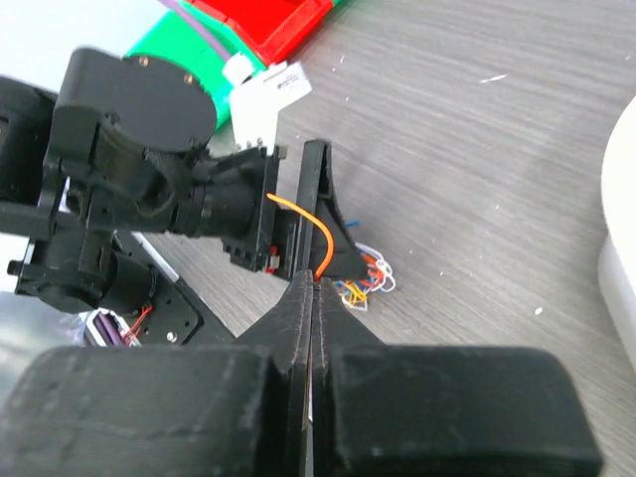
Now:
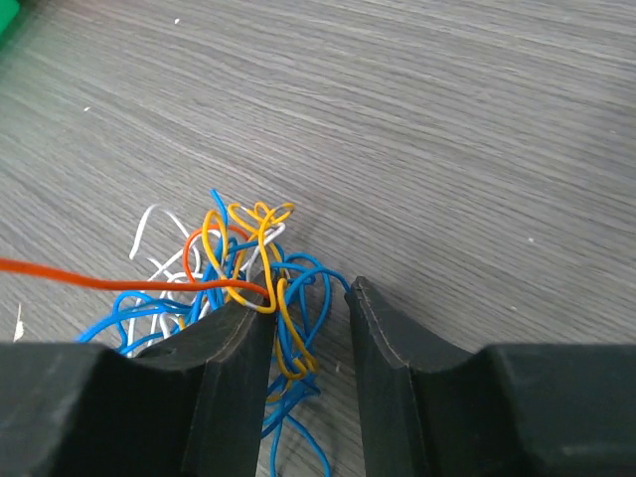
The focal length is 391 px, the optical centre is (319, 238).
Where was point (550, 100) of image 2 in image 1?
[515, 153]
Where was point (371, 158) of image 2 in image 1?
[435, 170]
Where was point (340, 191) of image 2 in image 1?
[419, 183]
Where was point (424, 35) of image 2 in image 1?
[466, 119]
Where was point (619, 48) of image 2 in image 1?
[547, 134]
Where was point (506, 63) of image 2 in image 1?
[499, 135]
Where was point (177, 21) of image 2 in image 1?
[347, 98]
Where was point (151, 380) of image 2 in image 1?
on the gripper
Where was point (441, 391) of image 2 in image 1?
on the gripper
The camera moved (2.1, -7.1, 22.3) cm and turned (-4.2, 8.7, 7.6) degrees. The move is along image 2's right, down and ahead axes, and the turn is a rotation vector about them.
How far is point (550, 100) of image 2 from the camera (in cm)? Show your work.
Match in image 1: (515, 153)
Lens distortion: small
Without the rotation = (515, 153) rotated by (4.2, -8.7, -7.6) degrees = (435, 108)
Disparity in x = 435 - 550 = -115 px
Pixels from centre = 435 - 319 = 116 px
Depth = (focal length * move right - pixels from centre * move ahead) / disparity = (391 * 2.1 - 116 * 22.3) / (-115) = (821.1 - 2586.8) / (-115) = -1765.7 / (-115) = 15.4 cm
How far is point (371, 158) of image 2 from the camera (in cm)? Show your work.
Match in image 1: (435, 170)
Lens distortion: small
Without the rotation = (435, 170) rotated by (4.2, -8.7, -7.6) degrees = (363, 132)
Disparity in y = 132 - 158 = -26 px
Pixels from centre = 132 - 238 = -106 px
Depth = (focal length * move down - pixels from centre * move ahead) / disparity = (391 * (-7.1) - (-106) * 22.3) / (-26) = (-2776.1 - (-2363.8)) / (-26) = -412.3 / (-26) = 15.9 cm
